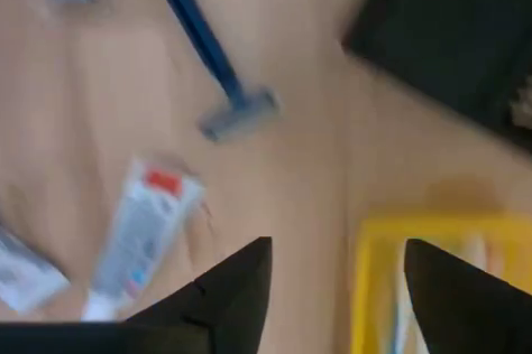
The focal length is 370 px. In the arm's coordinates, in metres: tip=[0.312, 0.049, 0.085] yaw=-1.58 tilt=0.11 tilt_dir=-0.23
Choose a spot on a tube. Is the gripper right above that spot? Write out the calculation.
Tube: at (129, 238)
Going straight down, the gripper lands at: (327, 179)
Gap right in the picture ≈ -0.103 m
Gap up in the picture ≈ -0.025 m
Picture right, in the arm's axes = (cos(yaw), sin(yaw)) = (cos(-1.58), sin(-1.58)) = (-0.009, -1.000)
Picture up, in the arm's axes = (-sin(yaw), cos(yaw)) = (1.000, -0.009)
Move = gap right * picture right + gap up * picture up = -0.103 * (-0.009, -1.000) + (-0.025) * (1.000, -0.009) = (-0.024, 0.103) m
Target = tip + move = (0.312, 0.049) + (-0.024, 0.103) = (0.288, 0.152) m
Distance to move = sqrt((-0.024)^2 + 0.103^2) = 0.106 m
Lined up (within 0.02 m)? 0.106 >= 0.02, so no
